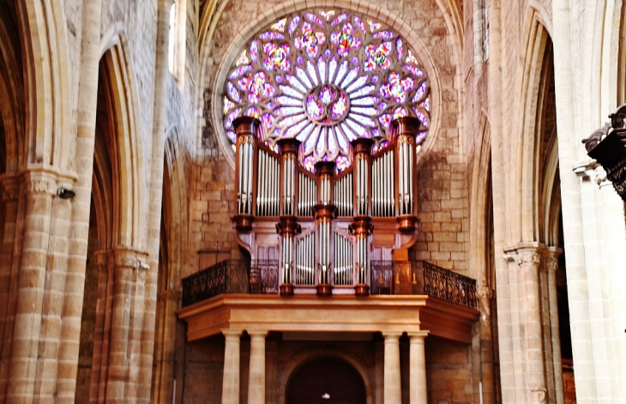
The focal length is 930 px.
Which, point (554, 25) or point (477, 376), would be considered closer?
point (554, 25)

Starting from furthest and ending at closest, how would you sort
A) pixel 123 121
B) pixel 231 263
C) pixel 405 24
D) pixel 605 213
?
1. pixel 405 24
2. pixel 231 263
3. pixel 123 121
4. pixel 605 213

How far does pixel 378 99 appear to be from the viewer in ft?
77.6

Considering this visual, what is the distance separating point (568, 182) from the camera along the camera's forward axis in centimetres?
1222

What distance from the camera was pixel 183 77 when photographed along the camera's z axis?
70.4ft

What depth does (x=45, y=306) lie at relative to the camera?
11.9 metres

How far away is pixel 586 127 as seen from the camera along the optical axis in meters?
12.1

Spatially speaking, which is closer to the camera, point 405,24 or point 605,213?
point 605,213

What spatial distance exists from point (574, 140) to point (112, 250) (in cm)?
833

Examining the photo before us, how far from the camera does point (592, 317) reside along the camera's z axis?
11570 millimetres

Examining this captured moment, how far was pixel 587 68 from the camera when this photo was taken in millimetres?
12148

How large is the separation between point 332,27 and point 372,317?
28.2 ft

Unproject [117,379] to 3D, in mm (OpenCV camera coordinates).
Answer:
(-3367, 3050, 15969)

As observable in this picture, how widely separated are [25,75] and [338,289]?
30.2 ft

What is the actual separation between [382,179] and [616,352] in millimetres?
10183

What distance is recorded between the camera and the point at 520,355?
16094 millimetres

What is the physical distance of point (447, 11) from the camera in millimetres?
23375

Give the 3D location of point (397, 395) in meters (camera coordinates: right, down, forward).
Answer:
(1.70, 3.89, 18.67)

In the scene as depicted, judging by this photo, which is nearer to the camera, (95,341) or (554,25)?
(554,25)

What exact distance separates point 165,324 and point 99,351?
451cm

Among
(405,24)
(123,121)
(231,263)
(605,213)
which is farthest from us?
(405,24)

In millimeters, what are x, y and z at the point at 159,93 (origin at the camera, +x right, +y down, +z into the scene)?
(-3012, -2114, 18188)

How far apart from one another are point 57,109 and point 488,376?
1212cm
